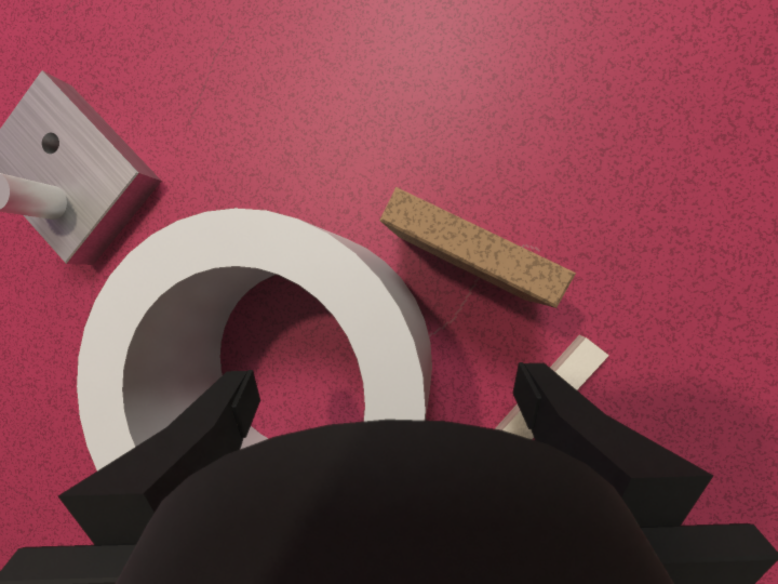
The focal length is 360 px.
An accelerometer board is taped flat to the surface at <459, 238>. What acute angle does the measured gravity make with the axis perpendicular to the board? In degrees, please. 0
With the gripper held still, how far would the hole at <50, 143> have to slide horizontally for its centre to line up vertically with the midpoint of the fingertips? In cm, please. 17.3
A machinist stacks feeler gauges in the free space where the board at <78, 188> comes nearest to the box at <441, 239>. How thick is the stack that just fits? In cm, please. 10.9
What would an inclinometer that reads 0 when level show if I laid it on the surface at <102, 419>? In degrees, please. 0
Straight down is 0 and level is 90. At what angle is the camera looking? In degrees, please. 9
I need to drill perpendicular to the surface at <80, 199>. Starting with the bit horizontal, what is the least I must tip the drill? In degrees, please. 90
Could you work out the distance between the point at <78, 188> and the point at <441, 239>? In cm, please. 15.6
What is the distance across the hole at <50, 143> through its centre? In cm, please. 0.9
